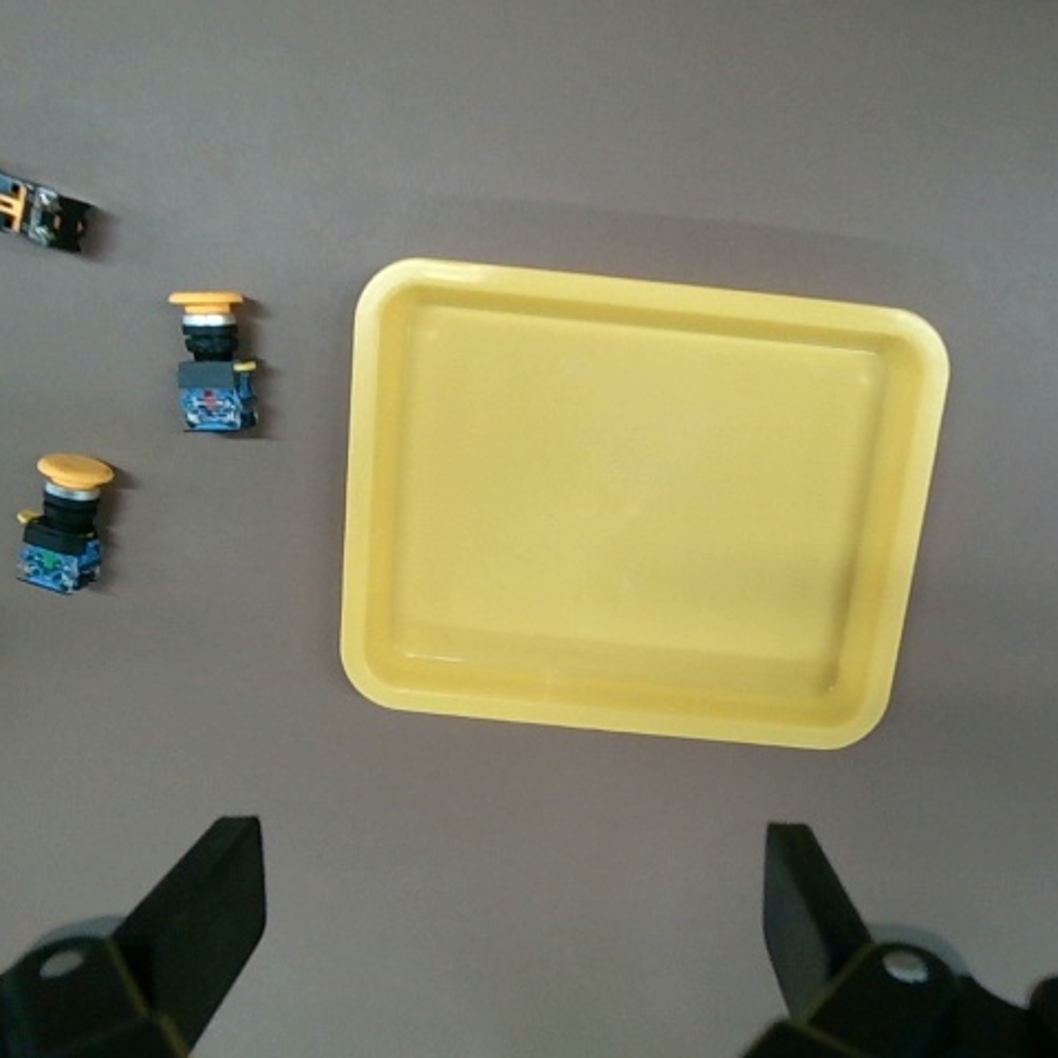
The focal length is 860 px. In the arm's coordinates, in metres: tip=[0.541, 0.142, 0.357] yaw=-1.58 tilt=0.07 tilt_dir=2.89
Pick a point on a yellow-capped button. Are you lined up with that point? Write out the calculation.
Yellow-capped button: pixel (73, 472)
Going straight down, the gripper lands at: (567, 519)
Offset right in the image ≈ -0.284 m
Offset up in the image ≈ 0.035 m
Image right, in the arm's axes = (cos(yaw), sin(yaw)) = (cos(-1.58), sin(-1.58)) = (-0.009, -1.000)
Image up, in the arm's axes = (-sin(yaw), cos(yaw)) = (1.000, -0.009)
Move = offset right × image right + offset up × image up = -0.284 × (-0.009, -1.000) + 0.035 × (1.000, -0.009) = (0.038, 0.284) m
Target = tip + move = (0.541, 0.142) + (0.038, 0.284) = (0.579, 0.426) m
Length of the move = √(0.038² + 0.284²) = 0.287 m
Lined up (within 0.02 m)? 0.287 ≥ 0.02, so no
